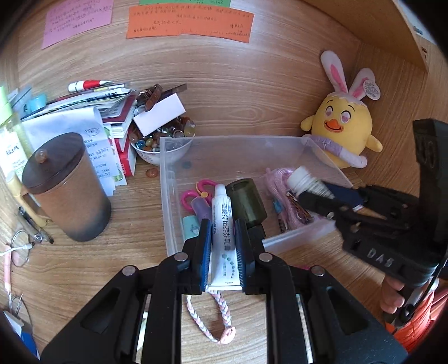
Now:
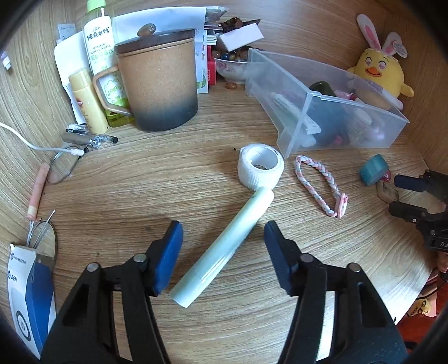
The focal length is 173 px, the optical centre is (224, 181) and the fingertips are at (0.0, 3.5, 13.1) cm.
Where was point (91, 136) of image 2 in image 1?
[35, 231]
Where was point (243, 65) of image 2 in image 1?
[158, 155]
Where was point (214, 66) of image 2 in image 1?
[127, 159]
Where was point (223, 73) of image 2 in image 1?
[143, 158]
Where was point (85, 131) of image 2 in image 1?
[30, 221]
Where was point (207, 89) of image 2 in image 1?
[125, 181]
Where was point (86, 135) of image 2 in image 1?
[31, 226]
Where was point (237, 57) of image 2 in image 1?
[154, 142]
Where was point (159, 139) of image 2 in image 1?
[80, 249]
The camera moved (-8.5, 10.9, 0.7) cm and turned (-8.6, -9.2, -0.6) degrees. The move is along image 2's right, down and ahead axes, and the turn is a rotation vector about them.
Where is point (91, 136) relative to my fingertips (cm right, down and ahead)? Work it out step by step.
Match in image 1: (35, 231)
Lens distortion: too large to triangulate
Estimated depth ≈ 17.4 cm
Right of the camera ≈ -17.6 cm
Down from the camera ≈ -6.0 cm
Offset = (right, down, depth) - fingertips = (-17.6, -6.0, 17.4) - (0.0, 3.5, 13.1) = (-17.6, -9.5, 4.3) cm
Between the fingers? no
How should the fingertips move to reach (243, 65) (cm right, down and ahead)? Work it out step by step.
Match in image 1: (158, 155)
Lens distortion: too large to triangulate
Estimated depth ≈ 22.5 cm
Right of the camera ≈ 3.1 cm
Down from the camera ≈ -18.2 cm
Offset = (right, down, depth) - fingertips = (3.1, -18.2, 22.5) - (0.0, 3.5, 13.1) = (3.1, -21.7, 9.4) cm
Between the fingers? no
